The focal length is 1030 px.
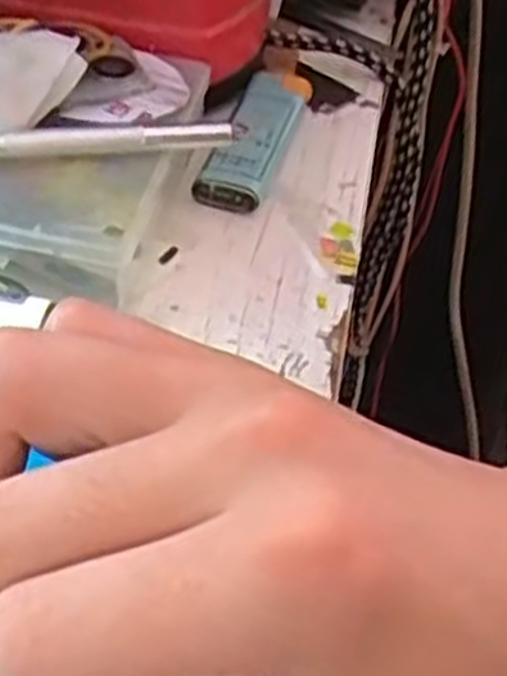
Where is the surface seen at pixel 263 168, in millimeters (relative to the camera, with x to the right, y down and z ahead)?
(3, -56, 337)

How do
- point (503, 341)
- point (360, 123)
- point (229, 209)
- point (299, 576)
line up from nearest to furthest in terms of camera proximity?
point (299, 576)
point (229, 209)
point (360, 123)
point (503, 341)

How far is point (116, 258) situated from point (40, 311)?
2.4 centimetres

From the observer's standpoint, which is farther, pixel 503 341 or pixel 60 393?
pixel 503 341

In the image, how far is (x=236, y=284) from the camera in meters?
0.307

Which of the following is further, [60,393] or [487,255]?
[487,255]

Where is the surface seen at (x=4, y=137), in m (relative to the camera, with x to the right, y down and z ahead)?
(-0.070, -0.056, 0.284)

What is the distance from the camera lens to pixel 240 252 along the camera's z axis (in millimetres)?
319

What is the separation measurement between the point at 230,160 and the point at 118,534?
182 millimetres

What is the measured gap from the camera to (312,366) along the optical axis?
0.935 ft

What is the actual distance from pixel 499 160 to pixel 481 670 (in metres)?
0.675

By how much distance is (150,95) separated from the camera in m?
0.324

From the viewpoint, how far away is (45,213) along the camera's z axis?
0.278 metres

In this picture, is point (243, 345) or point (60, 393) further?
point (243, 345)

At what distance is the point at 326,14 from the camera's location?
44.1cm

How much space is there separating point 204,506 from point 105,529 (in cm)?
1.7

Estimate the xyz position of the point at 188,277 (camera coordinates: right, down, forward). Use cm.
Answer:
(-2.0, -1.8, 30.6)

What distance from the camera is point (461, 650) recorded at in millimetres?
177

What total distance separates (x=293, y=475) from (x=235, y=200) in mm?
172

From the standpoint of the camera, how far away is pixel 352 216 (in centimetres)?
34.0

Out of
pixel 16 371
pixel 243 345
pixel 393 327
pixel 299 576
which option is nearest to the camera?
pixel 299 576

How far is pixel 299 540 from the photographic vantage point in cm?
16.1

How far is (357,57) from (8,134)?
173 millimetres
